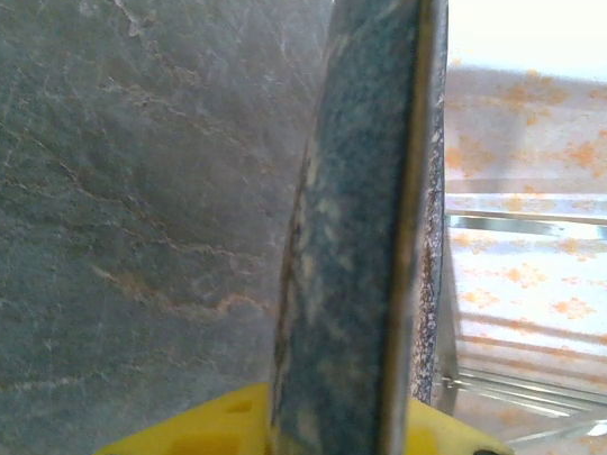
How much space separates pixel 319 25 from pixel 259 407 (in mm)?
357

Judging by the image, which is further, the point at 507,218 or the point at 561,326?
the point at 561,326

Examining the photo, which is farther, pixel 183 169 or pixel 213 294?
pixel 213 294

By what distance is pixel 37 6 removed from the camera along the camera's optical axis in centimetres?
17.1

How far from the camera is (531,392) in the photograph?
805mm

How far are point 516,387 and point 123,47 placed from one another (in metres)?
0.872

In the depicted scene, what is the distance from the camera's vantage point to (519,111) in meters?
0.416

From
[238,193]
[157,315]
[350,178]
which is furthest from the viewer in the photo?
[238,193]

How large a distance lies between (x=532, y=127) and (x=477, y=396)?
62.4cm

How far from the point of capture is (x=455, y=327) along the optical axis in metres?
0.767

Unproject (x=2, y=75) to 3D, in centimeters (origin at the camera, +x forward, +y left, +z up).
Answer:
(16.1, 10.9, 5.5)

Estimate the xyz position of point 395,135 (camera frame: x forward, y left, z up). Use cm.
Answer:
(6.3, -1.3, 1.3)

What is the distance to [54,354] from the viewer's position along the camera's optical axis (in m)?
0.183

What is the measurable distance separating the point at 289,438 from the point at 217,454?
0.78 inches

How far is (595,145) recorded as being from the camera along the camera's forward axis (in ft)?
1.365

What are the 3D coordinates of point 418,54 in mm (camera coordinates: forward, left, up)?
(65, -17, 25)

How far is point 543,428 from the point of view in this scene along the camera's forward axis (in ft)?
1.009

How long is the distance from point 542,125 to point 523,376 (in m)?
0.583

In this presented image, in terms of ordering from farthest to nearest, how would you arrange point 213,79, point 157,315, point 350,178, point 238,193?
point 238,193 > point 213,79 > point 157,315 > point 350,178

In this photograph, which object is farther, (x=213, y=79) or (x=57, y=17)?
(x=213, y=79)

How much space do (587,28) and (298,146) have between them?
0.797 feet

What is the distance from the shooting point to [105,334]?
20.4cm

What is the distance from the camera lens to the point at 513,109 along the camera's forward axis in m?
0.417
